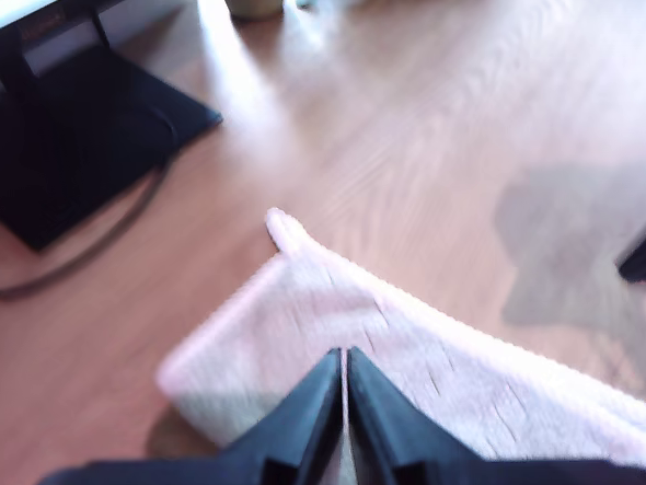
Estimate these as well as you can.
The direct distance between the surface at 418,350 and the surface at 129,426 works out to 168 millimetres.
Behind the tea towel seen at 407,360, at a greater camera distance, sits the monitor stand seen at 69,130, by 127 millimetres.
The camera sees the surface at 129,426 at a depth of 272 millimetres.
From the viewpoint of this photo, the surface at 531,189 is 368 millimetres away.
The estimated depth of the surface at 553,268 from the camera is 326 millimetres.
